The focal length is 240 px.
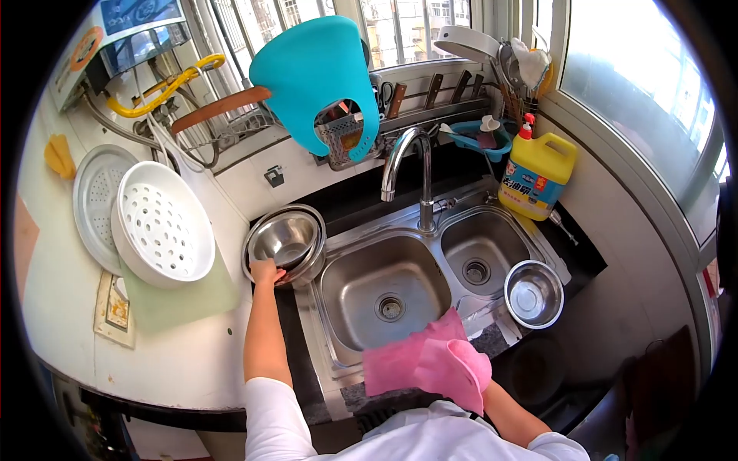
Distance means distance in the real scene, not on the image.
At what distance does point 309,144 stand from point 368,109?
14.3 centimetres

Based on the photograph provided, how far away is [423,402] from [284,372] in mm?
364

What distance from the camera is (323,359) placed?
1.762 ft

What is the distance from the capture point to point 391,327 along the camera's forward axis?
0.761 meters

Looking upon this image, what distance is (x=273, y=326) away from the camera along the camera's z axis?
377 mm

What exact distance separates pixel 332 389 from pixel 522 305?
551 millimetres

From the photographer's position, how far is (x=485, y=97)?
0.697m

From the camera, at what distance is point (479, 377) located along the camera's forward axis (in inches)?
13.38

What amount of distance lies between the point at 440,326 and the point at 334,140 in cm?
55.8

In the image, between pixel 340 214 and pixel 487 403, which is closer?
pixel 487 403

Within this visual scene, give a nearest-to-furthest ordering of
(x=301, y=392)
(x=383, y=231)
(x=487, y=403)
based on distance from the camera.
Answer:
1. (x=487, y=403)
2. (x=301, y=392)
3. (x=383, y=231)

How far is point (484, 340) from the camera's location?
512 millimetres

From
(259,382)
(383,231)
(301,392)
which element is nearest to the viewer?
(259,382)

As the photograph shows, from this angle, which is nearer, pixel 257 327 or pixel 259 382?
pixel 259 382

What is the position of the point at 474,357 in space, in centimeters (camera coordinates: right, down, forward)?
(18.4, 22.9, 36.9)

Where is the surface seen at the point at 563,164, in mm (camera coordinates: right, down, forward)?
(545, -201, 502)

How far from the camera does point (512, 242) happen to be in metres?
0.714

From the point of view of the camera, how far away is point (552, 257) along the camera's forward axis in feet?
1.939

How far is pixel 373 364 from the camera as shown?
1.651ft

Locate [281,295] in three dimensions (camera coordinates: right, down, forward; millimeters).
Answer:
(-318, 207, 738)

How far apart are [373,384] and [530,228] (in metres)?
0.662

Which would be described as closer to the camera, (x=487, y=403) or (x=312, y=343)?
(x=487, y=403)

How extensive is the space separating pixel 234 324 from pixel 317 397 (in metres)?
0.273
